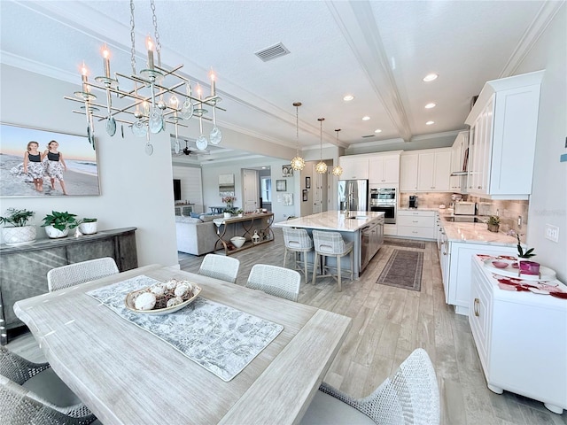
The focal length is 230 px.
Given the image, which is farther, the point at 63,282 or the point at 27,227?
the point at 27,227

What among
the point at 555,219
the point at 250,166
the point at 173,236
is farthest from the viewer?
the point at 250,166

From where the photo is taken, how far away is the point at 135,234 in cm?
341

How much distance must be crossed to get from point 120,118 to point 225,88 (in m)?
1.63

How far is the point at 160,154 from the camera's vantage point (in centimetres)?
379

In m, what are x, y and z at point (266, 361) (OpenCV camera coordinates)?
(-0.07, 0.61, 0.94)

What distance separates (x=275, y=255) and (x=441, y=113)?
174 inches

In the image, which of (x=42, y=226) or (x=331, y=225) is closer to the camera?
(x=42, y=226)

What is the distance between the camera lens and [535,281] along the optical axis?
1.61m

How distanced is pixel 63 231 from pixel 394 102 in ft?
16.3

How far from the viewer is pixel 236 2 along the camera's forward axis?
1819 millimetres

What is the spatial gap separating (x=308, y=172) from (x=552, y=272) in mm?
7270

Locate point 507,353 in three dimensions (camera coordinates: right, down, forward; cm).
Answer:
(147, 93, 152)

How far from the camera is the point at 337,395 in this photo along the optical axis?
3.52 ft

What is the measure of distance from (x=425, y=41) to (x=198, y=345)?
10.6 ft

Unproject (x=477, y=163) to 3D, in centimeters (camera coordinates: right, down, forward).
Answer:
(238, -60, 284)

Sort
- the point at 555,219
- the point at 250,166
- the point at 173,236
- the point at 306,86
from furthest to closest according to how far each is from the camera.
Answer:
the point at 250,166, the point at 173,236, the point at 306,86, the point at 555,219

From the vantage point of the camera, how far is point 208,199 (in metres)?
10.3

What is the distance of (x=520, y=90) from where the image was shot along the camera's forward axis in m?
2.10

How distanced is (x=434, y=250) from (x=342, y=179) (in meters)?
3.03

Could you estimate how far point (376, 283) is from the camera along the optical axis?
11.5ft

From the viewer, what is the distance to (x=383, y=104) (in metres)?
3.93
